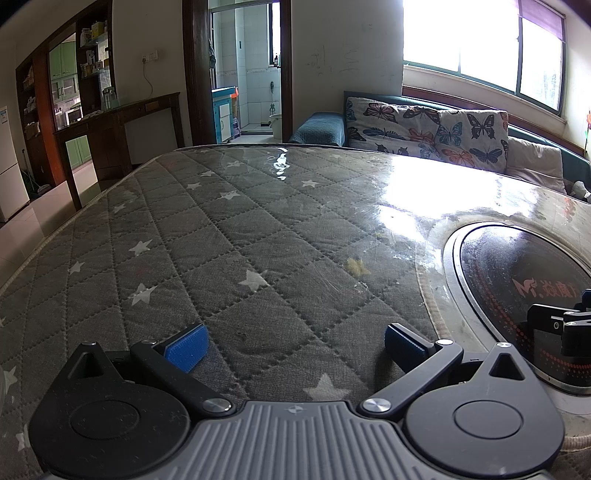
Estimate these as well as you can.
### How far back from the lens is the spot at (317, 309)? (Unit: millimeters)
about 175 millimeters

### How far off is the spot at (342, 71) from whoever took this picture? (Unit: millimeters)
about 1571 millimeters

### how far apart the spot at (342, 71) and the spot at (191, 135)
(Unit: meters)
about 1.327 meters

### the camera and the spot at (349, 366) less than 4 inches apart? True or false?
false

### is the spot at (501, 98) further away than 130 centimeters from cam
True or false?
true

